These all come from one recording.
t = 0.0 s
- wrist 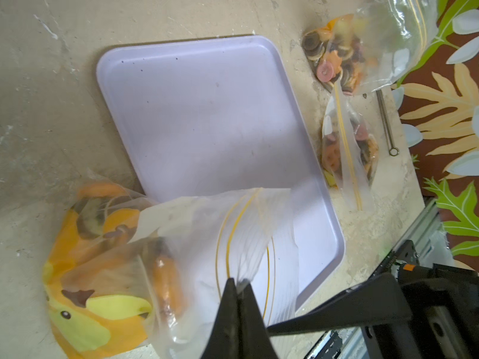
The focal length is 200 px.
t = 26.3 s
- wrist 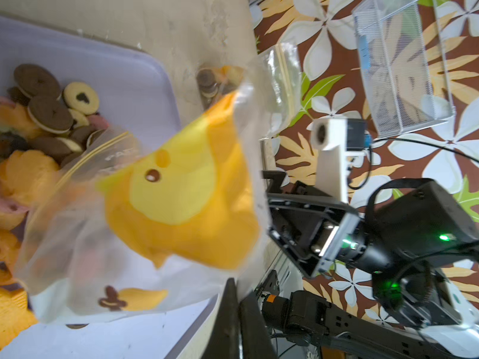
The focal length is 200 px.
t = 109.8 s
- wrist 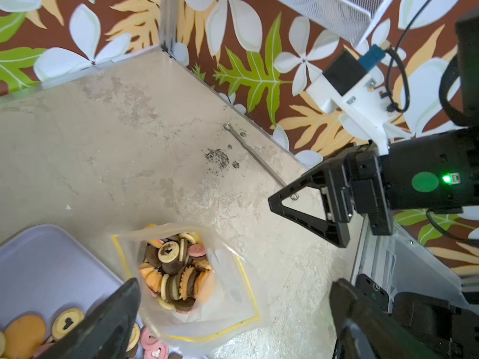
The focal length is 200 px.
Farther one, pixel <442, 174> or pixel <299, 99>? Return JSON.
{"result": "pixel <299, 99>"}
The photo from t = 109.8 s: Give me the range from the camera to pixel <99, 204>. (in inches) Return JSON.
{"result_in": 12.8}
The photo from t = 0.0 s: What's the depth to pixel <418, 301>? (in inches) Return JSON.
{"result_in": 4.7}
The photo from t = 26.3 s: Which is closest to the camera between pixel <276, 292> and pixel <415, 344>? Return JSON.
{"result": "pixel <415, 344>"}
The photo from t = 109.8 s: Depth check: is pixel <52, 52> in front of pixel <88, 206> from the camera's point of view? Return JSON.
{"result": false}
